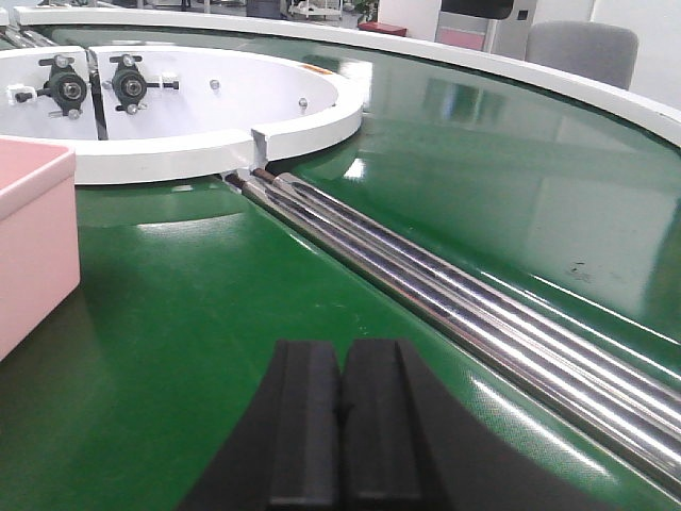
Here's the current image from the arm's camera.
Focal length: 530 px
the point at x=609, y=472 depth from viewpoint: 28.3cm
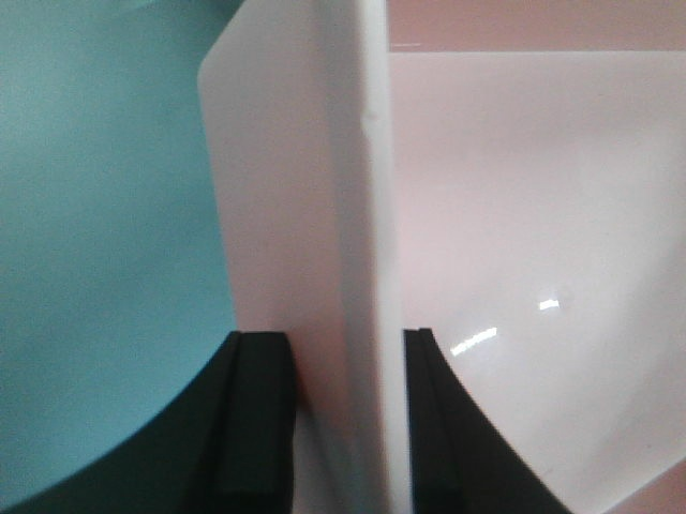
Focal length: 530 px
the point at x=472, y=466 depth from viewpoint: 6.6cm
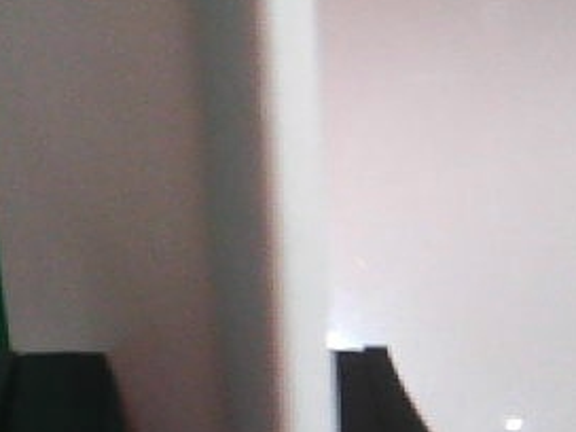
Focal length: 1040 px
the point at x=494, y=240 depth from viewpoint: 22.6cm
